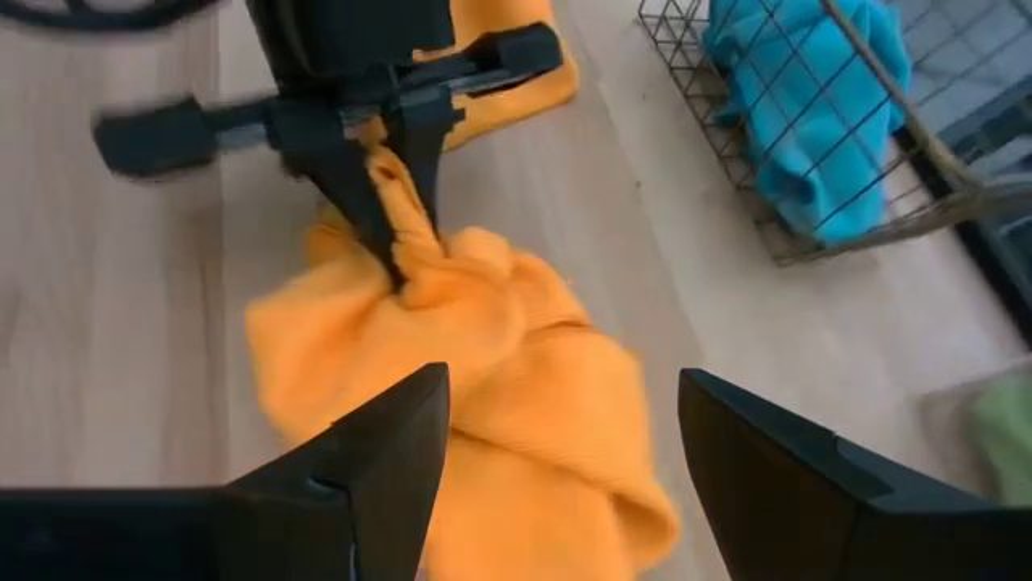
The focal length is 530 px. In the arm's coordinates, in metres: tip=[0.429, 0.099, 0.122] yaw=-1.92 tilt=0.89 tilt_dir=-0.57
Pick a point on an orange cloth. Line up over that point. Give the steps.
Orange cloth: pixel (342, 349)
Where the gripper would land: (480, 465)
Error right in the picture ≈ -0.054 m
Error up in the picture ≈ 0.040 m
Picture right, in the arm's axes = (cos(yaw), sin(yaw)) = (cos(-1.92), sin(-1.92)) = (-0.342, -0.940)
Picture up, in the arm's axes = (-sin(yaw), cos(yaw)) = (0.940, -0.342)
Move = error right × picture right + error up × picture up = -0.054 × (-0.342, -0.940) + 0.040 × (0.940, -0.342) = (0.056, 0.037) m
Target = tip + move = (0.429, 0.099) + (0.056, 0.037) = (0.485, 0.136) m
Distance to move = √(0.056² + 0.037²) = 0.067 m
Lined up before moving (within 0.02 m)? 0.067 ≥ 0.02, so no
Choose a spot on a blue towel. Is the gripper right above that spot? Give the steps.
Blue towel: pixel (826, 139)
Where the gripper would land: (480, 465)
Error right in the picture ≈ 0.194 m
Error up in the picture ≈ 0.190 m
Picture right, in the arm's axes = (cos(yaw), sin(yaw)) = (cos(-1.92), sin(-1.92)) = (-0.342, -0.940)
Picture up, in the arm's axes = (-sin(yaw), cos(yaw)) = (0.940, -0.342)
Move = error right × picture right + error up × picture up = 0.194 × (-0.342, -0.940) + 0.190 × (0.940, -0.342) = (0.112, -0.247) m
Target = tip + move = (0.429, 0.099) + (0.112, -0.247) = (0.541, -0.148) m
Distance to move = √(0.112² + (-0.247)²) = 0.271 m
Lined up (within 0.02 m)? 0.271 ≥ 0.02, so no
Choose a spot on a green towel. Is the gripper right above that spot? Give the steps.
Green towel: pixel (1005, 402)
Where the gripper would land: (480, 465)
Error right in the picture ≈ 0.333 m
Error up in the picture ≈ 0.059 m
Picture right, in the arm's axes = (cos(yaw), sin(yaw)) = (cos(-1.92), sin(-1.92)) = (-0.342, -0.940)
Picture up, in the arm's axes = (-sin(yaw), cos(yaw)) = (0.940, -0.342)
Move = error right × picture right + error up × picture up = 0.333 × (-0.342, -0.940) + 0.059 × (0.940, -0.342) = (-0.058, -0.333) m
Target = tip + move = (0.429, 0.099) + (-0.058, -0.333) = (0.371, -0.234) m
Distance to move = √((-0.058)² + (-0.333)²) = 0.338 m
Lined up (within 0.02 m)? 0.338 ≥ 0.02, so no
